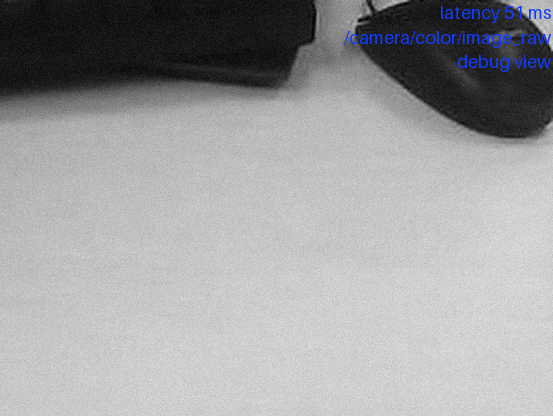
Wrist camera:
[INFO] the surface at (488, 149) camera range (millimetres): 395
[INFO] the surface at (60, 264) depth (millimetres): 318
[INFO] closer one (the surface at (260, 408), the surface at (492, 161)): surface at (260, 408)
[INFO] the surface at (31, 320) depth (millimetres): 296
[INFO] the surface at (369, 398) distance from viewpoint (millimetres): 280
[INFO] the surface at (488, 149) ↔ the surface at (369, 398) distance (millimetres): 154
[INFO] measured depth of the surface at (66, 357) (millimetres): 285
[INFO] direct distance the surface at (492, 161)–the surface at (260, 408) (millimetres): 167
